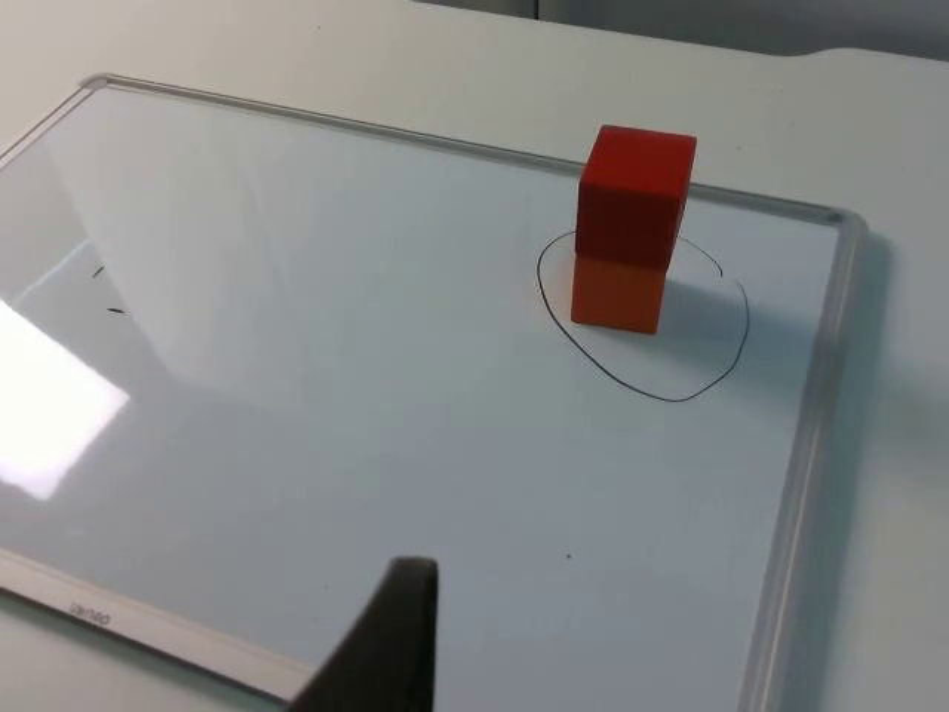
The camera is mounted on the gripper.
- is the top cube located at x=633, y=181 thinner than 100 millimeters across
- Yes
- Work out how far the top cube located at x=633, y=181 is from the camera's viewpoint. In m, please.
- Approximately 0.440 meters
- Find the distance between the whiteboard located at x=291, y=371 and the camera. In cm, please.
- Approximately 50.6 centimeters
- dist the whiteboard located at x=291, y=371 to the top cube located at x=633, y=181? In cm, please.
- Approximately 21.2 centimeters
